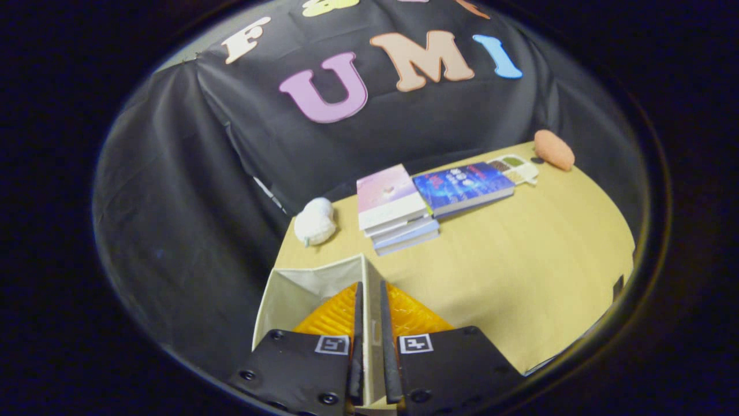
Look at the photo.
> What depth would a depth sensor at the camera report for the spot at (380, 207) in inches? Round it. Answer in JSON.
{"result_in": 19}
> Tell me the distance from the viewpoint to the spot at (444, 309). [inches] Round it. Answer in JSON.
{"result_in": 12}
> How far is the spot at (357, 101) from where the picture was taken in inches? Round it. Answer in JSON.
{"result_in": 24}
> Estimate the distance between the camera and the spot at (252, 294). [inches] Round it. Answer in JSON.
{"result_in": 22}
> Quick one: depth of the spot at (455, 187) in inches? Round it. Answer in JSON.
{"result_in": 19}
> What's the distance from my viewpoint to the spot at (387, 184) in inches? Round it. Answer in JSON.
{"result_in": 21}
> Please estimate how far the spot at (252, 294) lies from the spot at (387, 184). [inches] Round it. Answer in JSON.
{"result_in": 26}
